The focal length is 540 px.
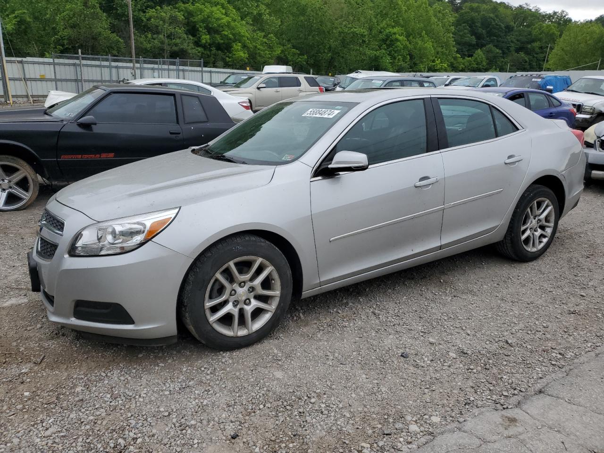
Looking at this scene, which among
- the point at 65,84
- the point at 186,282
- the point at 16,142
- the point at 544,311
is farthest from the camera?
the point at 65,84

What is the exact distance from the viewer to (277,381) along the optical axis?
3.17 meters

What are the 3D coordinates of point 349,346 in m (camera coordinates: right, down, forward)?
(0.32, 0.80, 3.59)

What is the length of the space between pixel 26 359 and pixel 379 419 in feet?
7.22

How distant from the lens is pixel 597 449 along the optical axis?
256 cm

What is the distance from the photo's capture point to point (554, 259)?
5.25 m

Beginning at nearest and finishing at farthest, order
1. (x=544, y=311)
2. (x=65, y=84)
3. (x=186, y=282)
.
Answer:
(x=186, y=282)
(x=544, y=311)
(x=65, y=84)

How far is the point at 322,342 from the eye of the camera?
3.64m

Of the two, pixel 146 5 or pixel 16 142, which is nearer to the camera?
pixel 16 142

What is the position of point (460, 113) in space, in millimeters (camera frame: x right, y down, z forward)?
(1340, -961, 4551)

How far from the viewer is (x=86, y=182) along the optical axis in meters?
3.98

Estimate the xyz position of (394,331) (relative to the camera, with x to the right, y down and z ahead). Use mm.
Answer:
(650, 743, 3787)

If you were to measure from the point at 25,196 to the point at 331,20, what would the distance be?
6280 cm

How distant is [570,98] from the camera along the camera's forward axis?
15047mm

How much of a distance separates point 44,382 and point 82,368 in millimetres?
230

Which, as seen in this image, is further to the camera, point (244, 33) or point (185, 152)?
point (244, 33)

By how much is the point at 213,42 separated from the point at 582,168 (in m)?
56.9

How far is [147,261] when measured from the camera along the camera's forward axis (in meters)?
3.06

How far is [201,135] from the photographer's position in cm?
766

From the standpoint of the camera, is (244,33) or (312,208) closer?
(312,208)

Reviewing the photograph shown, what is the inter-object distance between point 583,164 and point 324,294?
2996 mm

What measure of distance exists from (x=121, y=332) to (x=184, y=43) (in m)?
54.0

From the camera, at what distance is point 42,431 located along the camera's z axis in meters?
2.70
